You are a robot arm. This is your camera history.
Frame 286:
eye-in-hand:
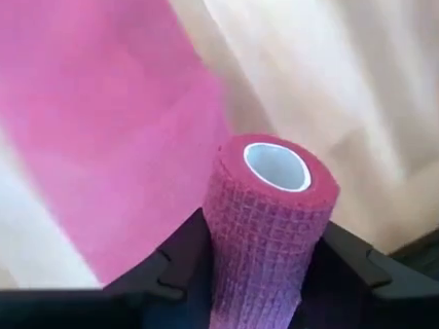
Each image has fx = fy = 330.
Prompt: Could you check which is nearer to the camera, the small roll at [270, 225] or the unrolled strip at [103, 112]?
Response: The small roll

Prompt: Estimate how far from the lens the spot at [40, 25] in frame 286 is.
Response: 16.4 centimeters

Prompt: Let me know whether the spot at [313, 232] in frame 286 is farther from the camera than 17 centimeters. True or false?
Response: False

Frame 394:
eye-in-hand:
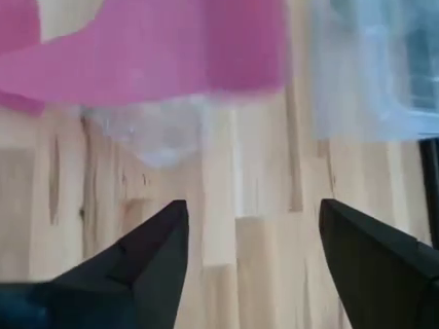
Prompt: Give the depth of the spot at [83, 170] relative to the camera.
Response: 36.5 centimeters

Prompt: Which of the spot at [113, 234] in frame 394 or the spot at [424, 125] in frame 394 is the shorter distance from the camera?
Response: The spot at [424, 125] in frame 394

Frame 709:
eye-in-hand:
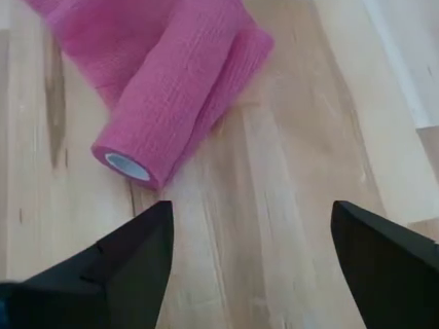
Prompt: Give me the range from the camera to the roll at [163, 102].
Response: 13.2 centimeters

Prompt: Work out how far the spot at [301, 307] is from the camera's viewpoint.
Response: 14.8 centimeters

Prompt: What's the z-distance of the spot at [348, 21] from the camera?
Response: 21.4 centimeters

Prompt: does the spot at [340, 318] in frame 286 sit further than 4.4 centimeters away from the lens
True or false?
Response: True

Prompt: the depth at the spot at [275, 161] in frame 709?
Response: 17.1 centimeters

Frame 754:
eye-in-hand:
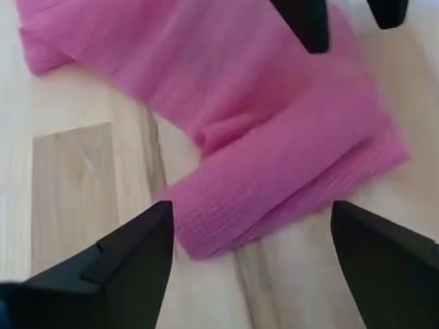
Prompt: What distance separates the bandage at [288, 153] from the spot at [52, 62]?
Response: 15.4 centimeters

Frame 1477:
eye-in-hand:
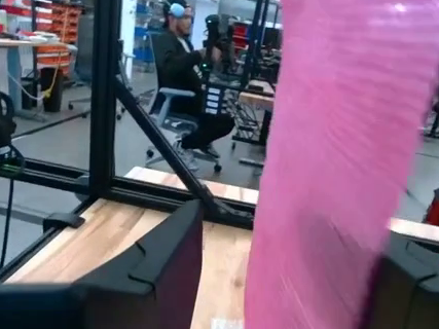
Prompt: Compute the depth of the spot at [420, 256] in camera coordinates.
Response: 6.7 centimeters

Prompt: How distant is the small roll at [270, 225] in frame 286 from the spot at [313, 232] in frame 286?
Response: 1.1 centimeters

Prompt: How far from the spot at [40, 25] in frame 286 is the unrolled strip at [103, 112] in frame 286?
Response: 5.1 centimeters

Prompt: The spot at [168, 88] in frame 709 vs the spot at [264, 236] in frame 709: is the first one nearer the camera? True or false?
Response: True

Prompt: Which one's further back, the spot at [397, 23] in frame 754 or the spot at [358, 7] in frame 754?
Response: The spot at [358, 7] in frame 754

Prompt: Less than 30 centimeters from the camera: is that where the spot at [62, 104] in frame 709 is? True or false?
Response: True

